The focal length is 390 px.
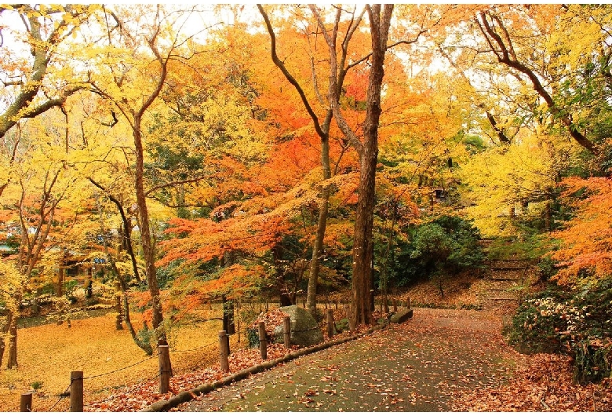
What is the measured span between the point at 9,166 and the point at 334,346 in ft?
36.2

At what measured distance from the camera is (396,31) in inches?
547

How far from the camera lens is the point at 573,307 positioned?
640 cm

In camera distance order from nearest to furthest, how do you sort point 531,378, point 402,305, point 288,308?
point 531,378 < point 288,308 < point 402,305

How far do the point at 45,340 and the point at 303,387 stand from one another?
2007cm

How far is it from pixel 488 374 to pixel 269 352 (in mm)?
4300

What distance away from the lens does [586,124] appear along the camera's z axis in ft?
34.0

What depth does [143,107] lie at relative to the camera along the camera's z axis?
34.1 feet

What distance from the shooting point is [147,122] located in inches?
651

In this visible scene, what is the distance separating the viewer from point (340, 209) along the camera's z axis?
1554 cm

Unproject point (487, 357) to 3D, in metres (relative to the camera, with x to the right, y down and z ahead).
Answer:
(3.94, 3.24, 8.52)

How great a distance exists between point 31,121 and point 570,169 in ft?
61.9

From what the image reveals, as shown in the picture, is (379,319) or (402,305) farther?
(402,305)

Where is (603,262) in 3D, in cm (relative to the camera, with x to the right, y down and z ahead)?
(527, 96, 695)

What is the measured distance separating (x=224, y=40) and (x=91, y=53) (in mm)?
3325

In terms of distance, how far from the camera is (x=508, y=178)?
42.9ft

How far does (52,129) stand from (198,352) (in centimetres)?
1010

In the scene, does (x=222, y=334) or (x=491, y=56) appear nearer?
(x=222, y=334)

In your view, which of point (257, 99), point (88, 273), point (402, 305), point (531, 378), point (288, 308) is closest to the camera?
point (531, 378)

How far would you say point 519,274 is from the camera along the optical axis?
1973 cm

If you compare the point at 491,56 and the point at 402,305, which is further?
the point at 402,305

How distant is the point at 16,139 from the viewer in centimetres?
1348

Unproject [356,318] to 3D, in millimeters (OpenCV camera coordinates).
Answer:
(1357, 2955, 10531)
